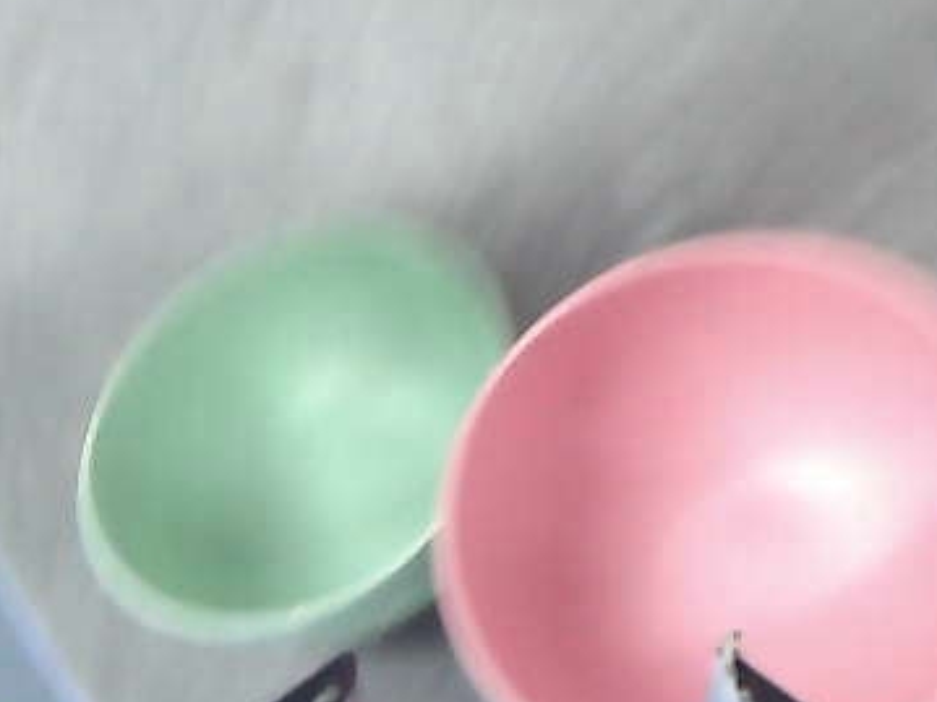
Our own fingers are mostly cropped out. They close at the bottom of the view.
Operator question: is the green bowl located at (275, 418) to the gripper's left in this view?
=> Yes
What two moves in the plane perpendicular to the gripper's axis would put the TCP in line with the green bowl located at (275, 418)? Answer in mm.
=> You'd move 104 millimetres left and 83 millimetres down.
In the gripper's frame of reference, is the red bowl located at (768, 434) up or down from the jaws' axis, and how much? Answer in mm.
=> It's 55 millimetres down in the gripper's frame.
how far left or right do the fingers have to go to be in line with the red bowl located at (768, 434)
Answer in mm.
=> Maybe 73 millimetres right.
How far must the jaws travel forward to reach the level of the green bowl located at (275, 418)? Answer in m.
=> Roughly 0.326 metres ahead of the tips.
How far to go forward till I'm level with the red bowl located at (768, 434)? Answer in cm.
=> Approx. 23.2 centimetres.
